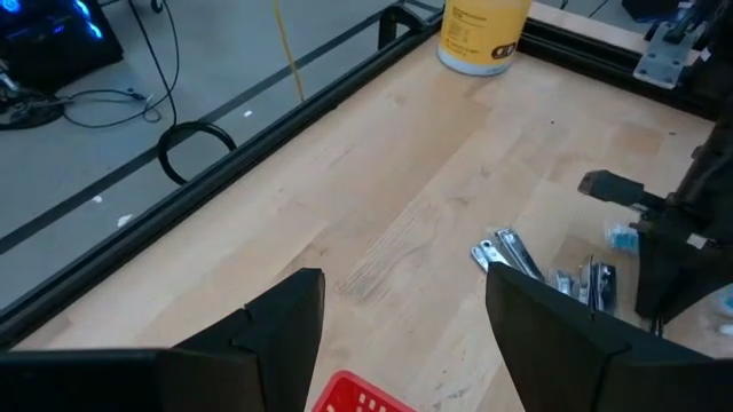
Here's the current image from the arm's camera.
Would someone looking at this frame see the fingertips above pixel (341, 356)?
Yes.

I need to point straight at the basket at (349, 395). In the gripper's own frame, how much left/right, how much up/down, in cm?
It's 2.2 centimeters left and 12.5 centimeters down.

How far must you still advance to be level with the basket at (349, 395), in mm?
Looks like 74 millimeters.

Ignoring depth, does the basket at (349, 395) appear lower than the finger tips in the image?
Yes.

